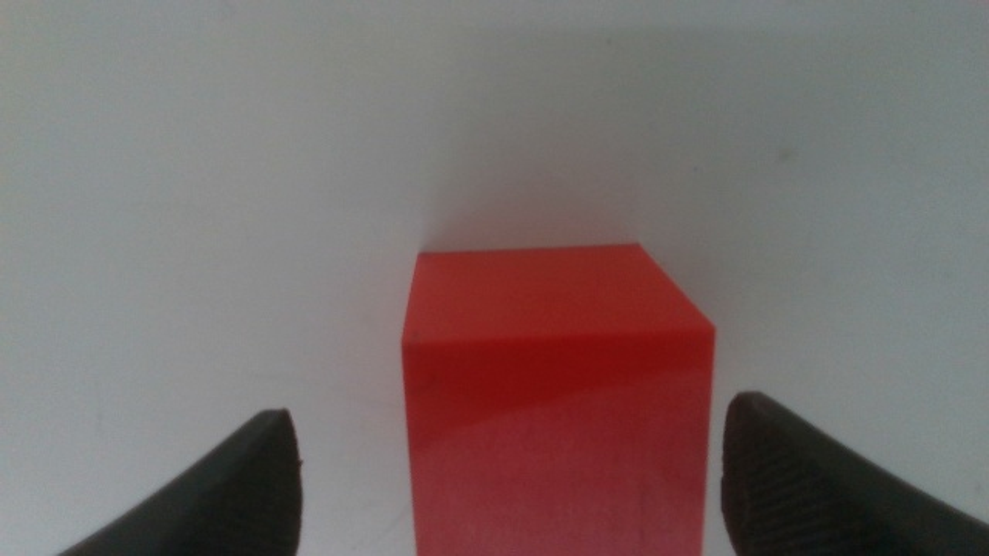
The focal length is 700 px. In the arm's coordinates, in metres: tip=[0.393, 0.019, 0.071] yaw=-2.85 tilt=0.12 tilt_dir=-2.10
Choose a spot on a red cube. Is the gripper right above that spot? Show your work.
Red cube: pixel (558, 394)
Spot straight below the gripper: (517, 459)
Error right in the picture ≈ 0.008 m
Error up in the picture ≈ 0.012 m
Picture right, in the arm's axes = (cos(yaw), sin(yaw)) = (cos(-2.85), sin(-2.85)) = (-0.958, -0.287)
Picture up, in the arm's axes = (-sin(yaw), cos(yaw)) = (0.287, -0.958)
Move = error right · picture right + error up · picture up = 0.008 · (-0.958, -0.287) + 0.012 · (0.287, -0.958) = (-0.004, -0.014) m
New position = tip + move = (0.393, 0.019) + (-0.004, -0.014) = (0.389, 0.005) m
Length of the move = √((-0.004)² + (-0.014)²) = 0.015 m
Lined up (within 0.02 m)? 0.015 < 0.02, so yes
